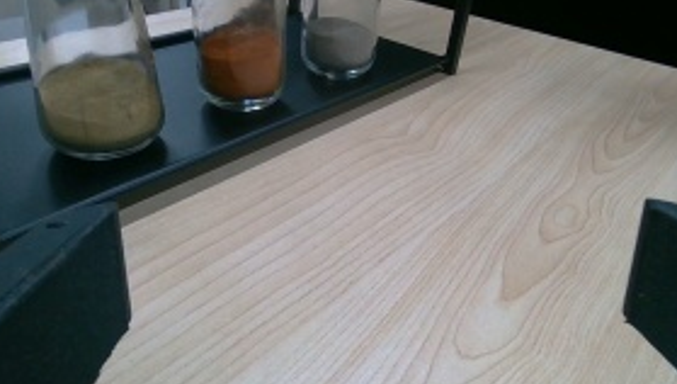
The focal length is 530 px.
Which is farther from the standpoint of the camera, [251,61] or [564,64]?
[564,64]

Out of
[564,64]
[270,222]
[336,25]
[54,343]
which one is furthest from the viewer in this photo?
[564,64]

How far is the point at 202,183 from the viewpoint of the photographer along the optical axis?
30.4 cm

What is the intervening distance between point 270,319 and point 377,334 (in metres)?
0.045

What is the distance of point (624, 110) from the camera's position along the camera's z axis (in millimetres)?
459

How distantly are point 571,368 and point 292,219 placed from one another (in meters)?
0.147

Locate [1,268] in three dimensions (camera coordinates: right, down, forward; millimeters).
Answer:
(-45, 10, 68)

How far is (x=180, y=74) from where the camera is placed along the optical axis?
1.374ft

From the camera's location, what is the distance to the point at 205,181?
30.8 centimetres

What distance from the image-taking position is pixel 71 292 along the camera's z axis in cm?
7.3

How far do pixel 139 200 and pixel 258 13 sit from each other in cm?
14.3

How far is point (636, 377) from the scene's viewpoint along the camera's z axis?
0.701 ft

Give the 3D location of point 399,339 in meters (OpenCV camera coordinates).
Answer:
(0.025, 0.060, 0.217)

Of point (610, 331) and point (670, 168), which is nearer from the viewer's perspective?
point (610, 331)

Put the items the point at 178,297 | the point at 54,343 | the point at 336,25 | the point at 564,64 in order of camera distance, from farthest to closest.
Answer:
the point at 564,64, the point at 336,25, the point at 178,297, the point at 54,343

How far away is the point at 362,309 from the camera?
22.9 cm

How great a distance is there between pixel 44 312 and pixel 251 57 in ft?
0.986

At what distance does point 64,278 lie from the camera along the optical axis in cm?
7.1

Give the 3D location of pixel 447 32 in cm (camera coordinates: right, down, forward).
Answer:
(12.6, -18.5, 61.6)

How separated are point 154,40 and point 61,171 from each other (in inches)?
8.19

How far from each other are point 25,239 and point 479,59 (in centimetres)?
52.6

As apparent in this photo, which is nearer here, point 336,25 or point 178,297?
point 178,297

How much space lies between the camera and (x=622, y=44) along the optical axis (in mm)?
734
